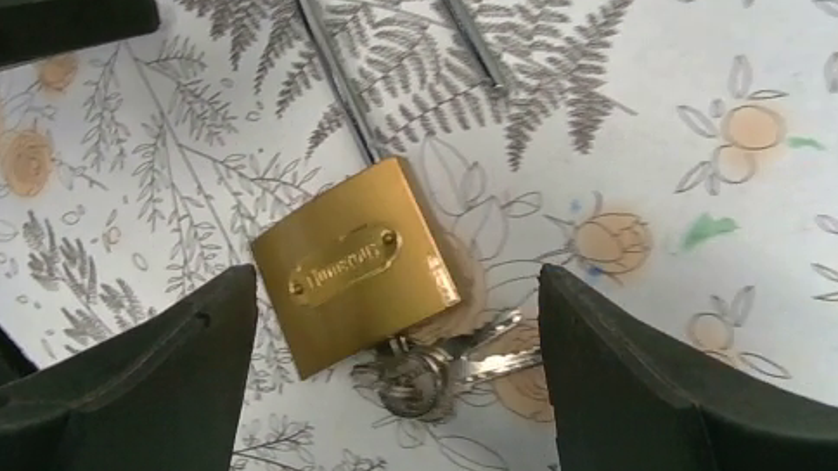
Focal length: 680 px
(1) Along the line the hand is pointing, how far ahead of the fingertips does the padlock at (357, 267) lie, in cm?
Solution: About 2.6 cm
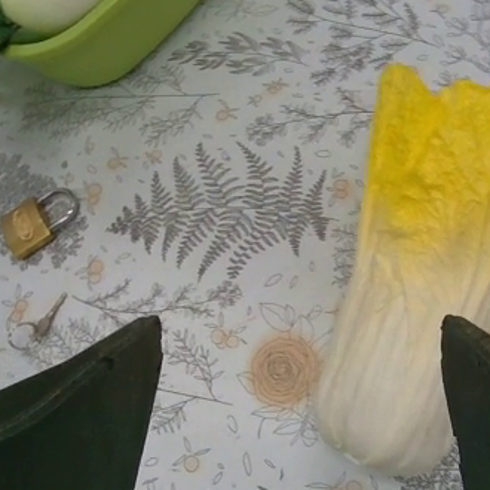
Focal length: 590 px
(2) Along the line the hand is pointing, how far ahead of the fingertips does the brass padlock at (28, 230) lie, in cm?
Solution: About 19.4 cm
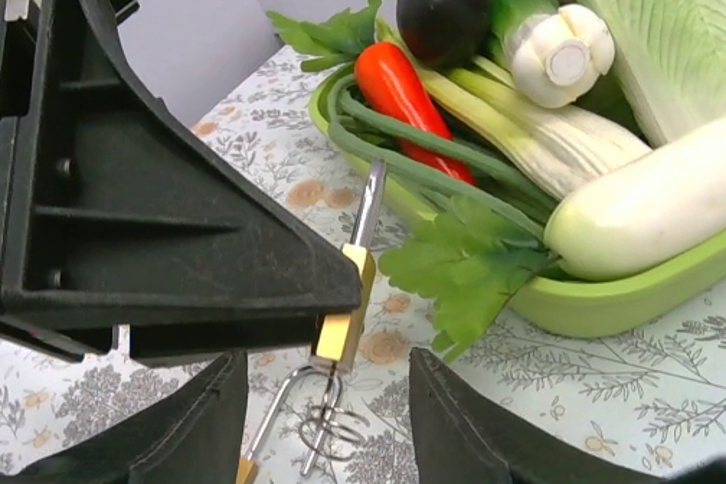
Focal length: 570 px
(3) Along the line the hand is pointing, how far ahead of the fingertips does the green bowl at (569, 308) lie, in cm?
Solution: About 10.8 cm
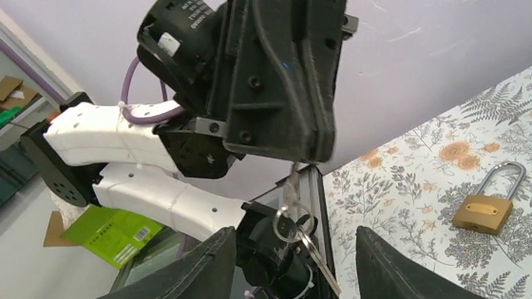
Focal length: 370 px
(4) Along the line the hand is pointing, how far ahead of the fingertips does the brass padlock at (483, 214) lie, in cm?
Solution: About 18.0 cm
